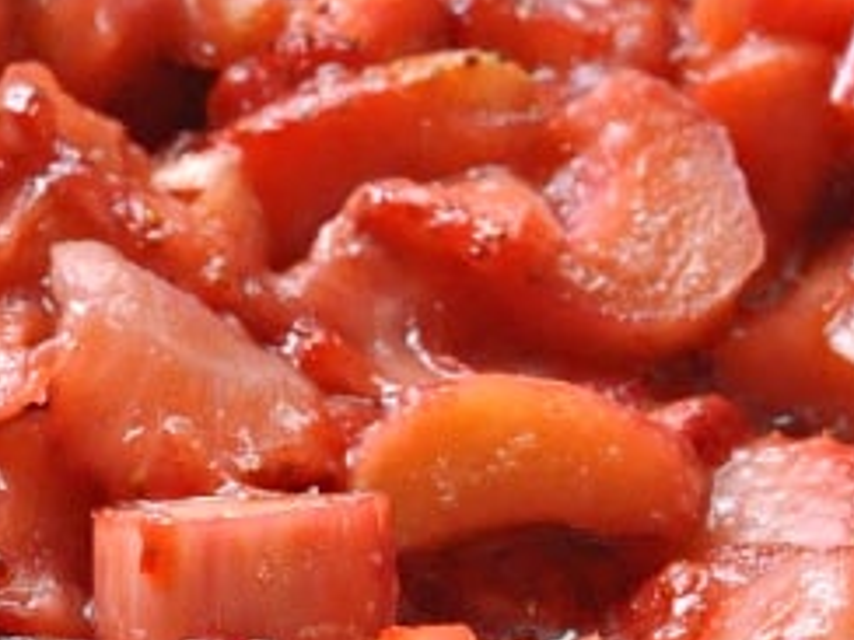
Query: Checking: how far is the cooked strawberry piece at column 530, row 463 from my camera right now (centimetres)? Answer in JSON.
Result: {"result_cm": 40.8}
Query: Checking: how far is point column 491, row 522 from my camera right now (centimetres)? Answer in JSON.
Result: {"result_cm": 41.1}
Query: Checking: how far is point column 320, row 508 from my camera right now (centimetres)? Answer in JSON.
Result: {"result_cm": 39.4}
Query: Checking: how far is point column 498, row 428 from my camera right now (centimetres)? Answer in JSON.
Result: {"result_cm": 40.6}
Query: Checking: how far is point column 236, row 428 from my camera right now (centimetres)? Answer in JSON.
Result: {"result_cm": 40.5}
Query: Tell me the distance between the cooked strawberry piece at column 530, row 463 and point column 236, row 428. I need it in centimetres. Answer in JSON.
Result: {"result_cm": 2.5}
